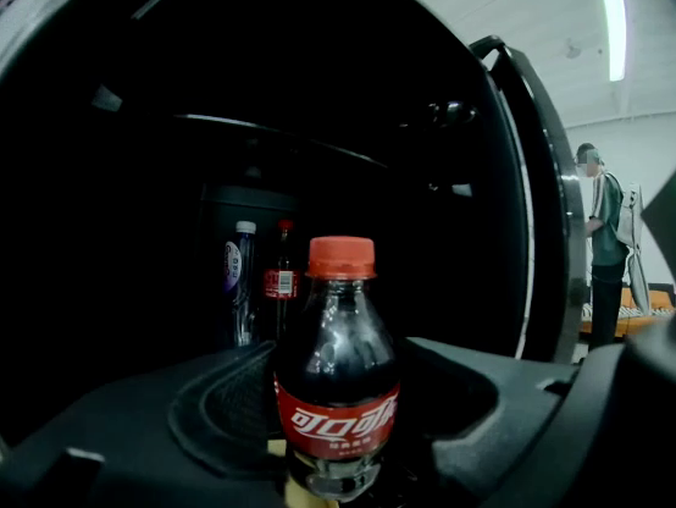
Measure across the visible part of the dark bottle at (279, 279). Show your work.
Physical size ≈ 5.8 cm
Edges: (263, 279), (300, 281)
Size in the image = sqrt((300 - 263)^2 + (281 - 279)^2) = 37 px
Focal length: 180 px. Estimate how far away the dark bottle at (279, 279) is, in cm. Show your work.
Distance from the camera = focal length * physical size / size in the image = 180 * 5.8 / 37 = 28.2 cm
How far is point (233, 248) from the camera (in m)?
0.25
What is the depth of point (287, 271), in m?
0.28
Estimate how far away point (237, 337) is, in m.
0.26
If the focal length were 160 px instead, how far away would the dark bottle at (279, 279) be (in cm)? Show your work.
Distance from the camera = focal length * physical size / size in the image = 160 * 5.8 / 37 = 25.1 cm
